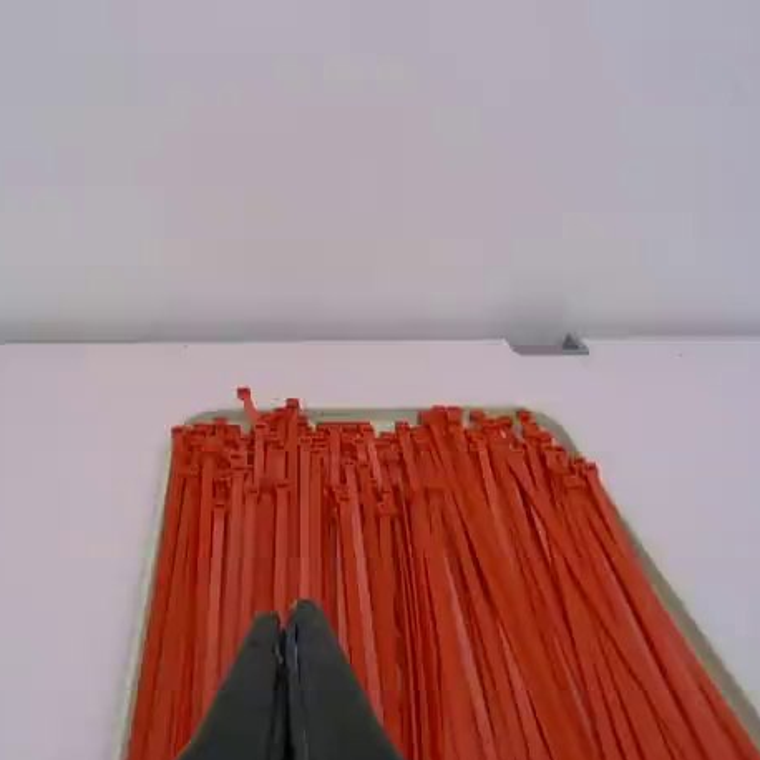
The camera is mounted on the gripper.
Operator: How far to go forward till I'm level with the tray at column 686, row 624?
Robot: 16.2 centimeters
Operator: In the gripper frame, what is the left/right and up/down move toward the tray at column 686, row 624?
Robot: right: 19.4 centimeters, then down: 16.0 centimeters
